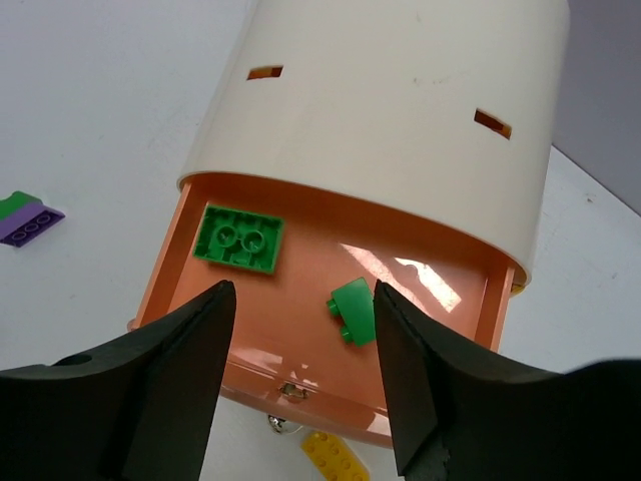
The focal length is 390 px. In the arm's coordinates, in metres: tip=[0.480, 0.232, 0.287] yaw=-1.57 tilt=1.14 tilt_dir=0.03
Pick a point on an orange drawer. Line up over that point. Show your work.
Orange drawer: pixel (300, 291)
Where the gripper would land: (319, 309)
Offset right in the image ≈ -0.011 m
Offset up in the image ≈ 0.011 m
Image right, in the arm's axes = (cos(yaw), sin(yaw)) = (cos(-1.57), sin(-1.57)) = (0.001, -1.000)
Image up, in the arm's axes = (-sin(yaw), cos(yaw)) = (1.000, 0.001)
Move = offset right × image right + offset up × image up = -0.011 × (0.001, -1.000) + 0.011 × (1.000, 0.001) = (0.011, 0.011) m
New position = tip + move = (0.480, 0.232) + (0.011, 0.011) = (0.491, 0.243) m
Length of the move = √(0.011² + 0.011²) = 0.016 m
Lined up already (within 0.02 m)? 0.016 < 0.02, so yes
